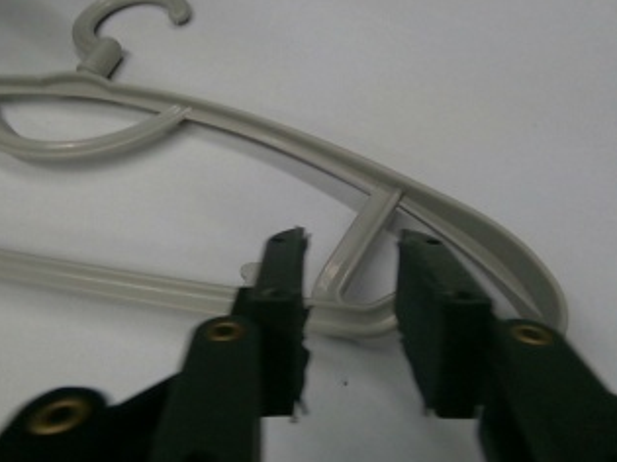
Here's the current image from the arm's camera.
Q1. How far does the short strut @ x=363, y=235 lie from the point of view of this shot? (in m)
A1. about 0.157 m

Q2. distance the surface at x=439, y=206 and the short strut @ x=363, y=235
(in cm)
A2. about 3.1 cm

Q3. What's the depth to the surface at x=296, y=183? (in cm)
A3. about 17.7 cm

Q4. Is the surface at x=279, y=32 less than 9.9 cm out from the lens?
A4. no

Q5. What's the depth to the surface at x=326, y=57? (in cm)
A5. about 21.4 cm

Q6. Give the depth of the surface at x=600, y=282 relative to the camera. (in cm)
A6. about 14.6 cm

